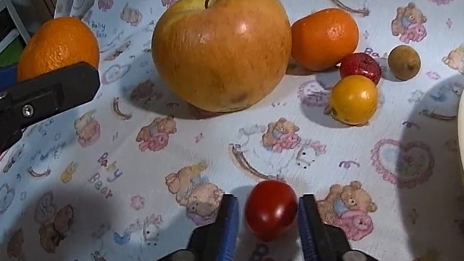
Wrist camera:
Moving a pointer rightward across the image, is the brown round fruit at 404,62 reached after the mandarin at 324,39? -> Yes
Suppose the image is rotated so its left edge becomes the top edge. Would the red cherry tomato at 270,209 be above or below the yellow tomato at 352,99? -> Above
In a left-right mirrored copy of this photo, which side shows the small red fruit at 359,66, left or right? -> Left
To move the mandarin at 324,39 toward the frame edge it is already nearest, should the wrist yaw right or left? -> Left
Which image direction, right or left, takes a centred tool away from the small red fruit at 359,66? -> Left
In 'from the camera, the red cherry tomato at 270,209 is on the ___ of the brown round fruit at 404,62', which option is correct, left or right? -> Left
